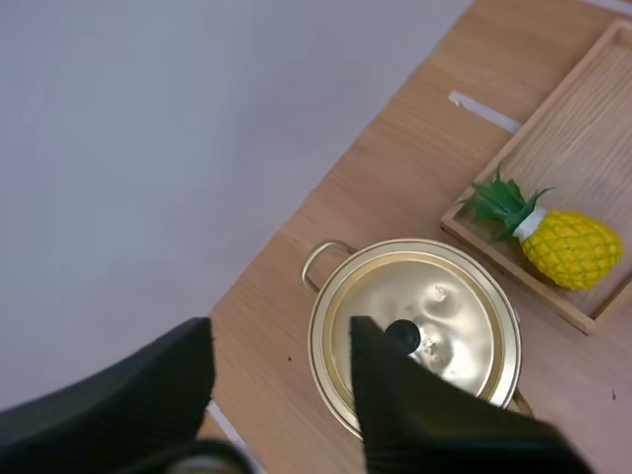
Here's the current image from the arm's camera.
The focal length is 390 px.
1. Guess how far the spot at (316, 435) is from the lens. (Unit: cm) Digits only.
39.3
2. How far from the spot at (357, 93) is the spot at (147, 186) (cm)? Digits only.
23.8
3. Would you say the spot at (71, 355) lies more than 82 centimeters from where the camera is? True or false?
False.
4. Seen from the camera, which is farther off, the spot at (147, 186) or the spot at (361, 32)?
spot at (361, 32)
5. Tell me how far it is between the spot at (71, 355) and the spot at (274, 229). (Unit: cm) Digits only.
23.4
6. How far off is the spot at (357, 93) from whoever took this picture (cm)? Digits only.
41.1
7. am i right that the spot at (274, 229) is further from camera than the spot at (570, 250)
True or false?
True.
8. Using depth, how far is the spot at (570, 250) from the spot at (361, 32) (cm)? Digits only.
26.1
